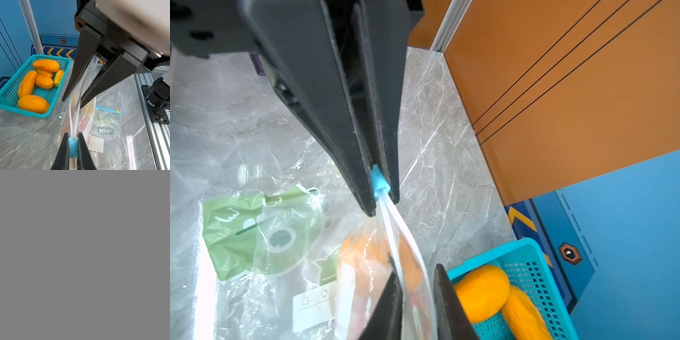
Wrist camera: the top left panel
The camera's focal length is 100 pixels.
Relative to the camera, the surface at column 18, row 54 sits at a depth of 0.559 meters.
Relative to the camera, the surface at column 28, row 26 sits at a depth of 0.603 meters.
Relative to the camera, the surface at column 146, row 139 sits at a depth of 0.416 meters.
